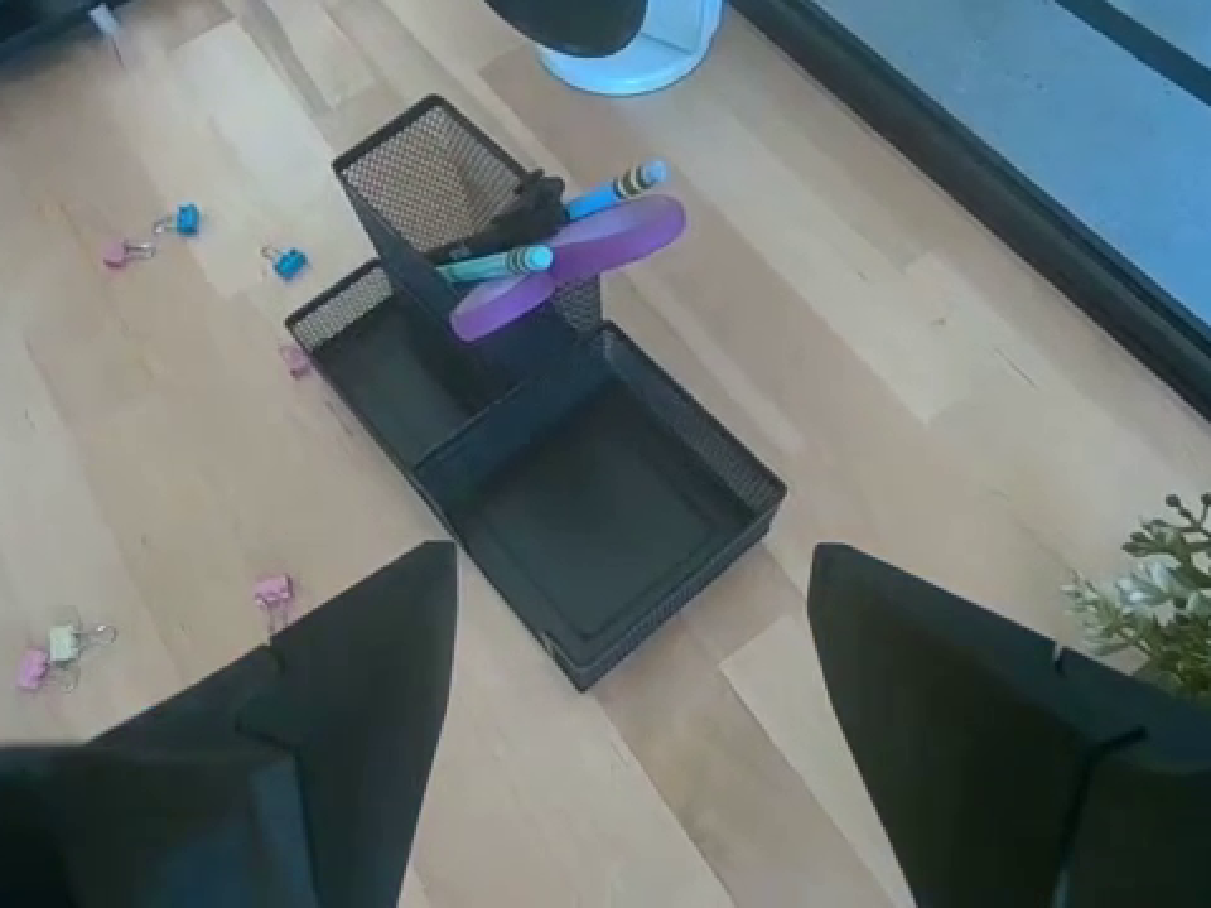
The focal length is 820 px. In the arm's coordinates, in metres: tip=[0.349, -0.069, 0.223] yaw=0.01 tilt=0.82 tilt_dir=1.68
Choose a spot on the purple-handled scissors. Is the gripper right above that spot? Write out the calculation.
Purple-handled scissors: at (568, 266)
Spot straight below the gripper: (656, 762)
Error right in the picture: about -0.021 m
Error up in the picture: about 0.132 m
Picture right, in the arm's axes = (cos(yaw), sin(yaw)) = (cos(0.01), sin(0.01)) = (1.000, 0.010)
Picture up, in the arm's axes = (-sin(yaw), cos(yaw)) = (-0.010, 1.000)
Move = error right * picture right + error up * picture up = -0.021 * (1.000, 0.010) + 0.132 * (-0.010, 1.000) = (-0.022, 0.132) m
Goal = tip + move = (0.349, -0.069) + (-0.022, 0.132) = (0.327, 0.063) m
Length of the move = sqrt((-0.022)^2 + 0.132^2) = 0.134 m
Lined up (within 0.02 m)? 0.134 >= 0.02, so no
